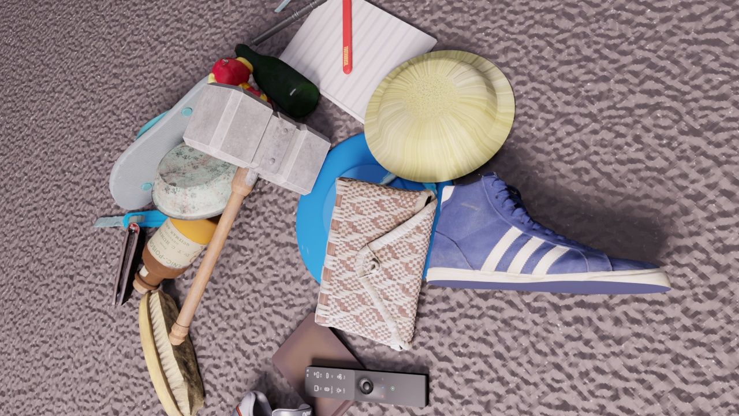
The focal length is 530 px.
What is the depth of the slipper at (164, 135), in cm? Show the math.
Edge pixels: (204, 77), (136, 209)
Actual size parallel to the image plane ≈ 22.7 cm
Size in pixels = sqrt((204 - 136)^2 + (209 - 77)^2) = 148 px
Distance from the camera = focal length * actual size / size in pixels = 530 * 22.7 / 148 = 81.3 cm
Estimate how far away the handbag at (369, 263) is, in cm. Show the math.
Edge pixels: (389, 186), (363, 337)
Actual size parallel to the image plane ≈ 17.5 cm
Size in pixels = sqrt((389 - 363)^2 + (337 - 186)^2) = 153 px
Distance from the camera = focal length * actual size / size in pixels = 530 * 17.5 / 153 = 60.6 cm
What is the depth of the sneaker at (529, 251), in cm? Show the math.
Edge pixels: (426, 271), (670, 284)
Actual size parallel to the image plane ≈ 25.0 cm
Size in pixels = sqrt((670 - 426)^2 + (284 - 271)^2) = 244 px
Distance from the camera = focal length * actual size / size in pixels = 530 * 25.0 / 244 = 54.3 cm
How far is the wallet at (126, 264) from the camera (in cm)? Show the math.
Edge pixels: (135, 223), (116, 306)
Actual size parallel to the image plane ≈ 12.8 cm
Size in pixels = sqrt((135 - 116)^2 + (306 - 223)^2) = 85 px
Distance from the camera = focal length * actual size / size in pixels = 530 * 12.8 / 85 = 79.8 cm
